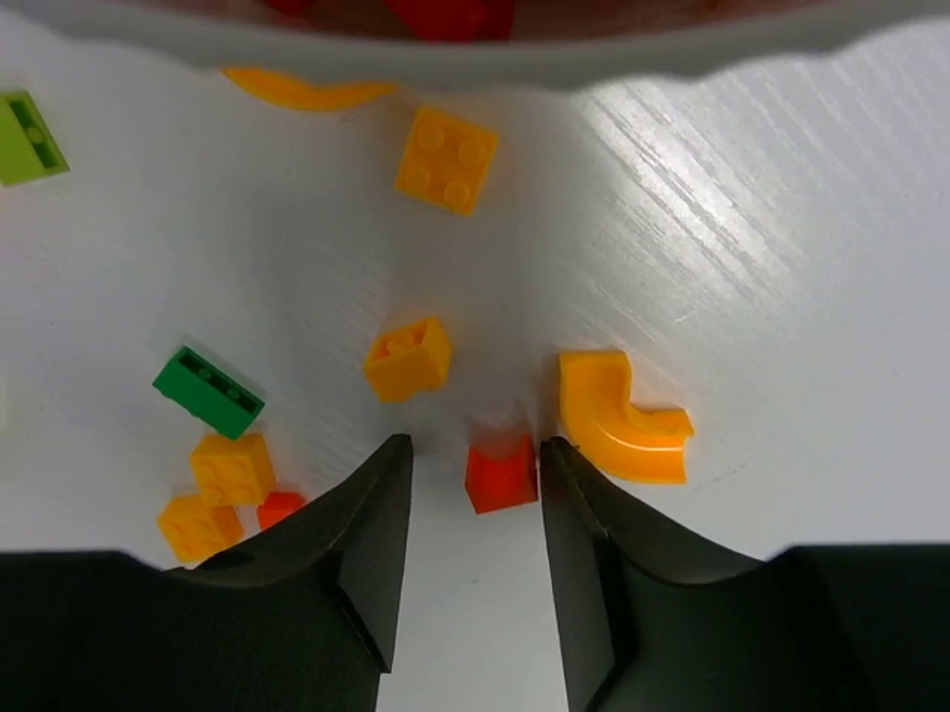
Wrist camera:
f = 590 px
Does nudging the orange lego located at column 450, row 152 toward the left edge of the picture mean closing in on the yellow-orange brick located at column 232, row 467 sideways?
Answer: yes
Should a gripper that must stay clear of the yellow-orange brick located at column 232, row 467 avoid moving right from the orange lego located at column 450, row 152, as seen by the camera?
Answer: no
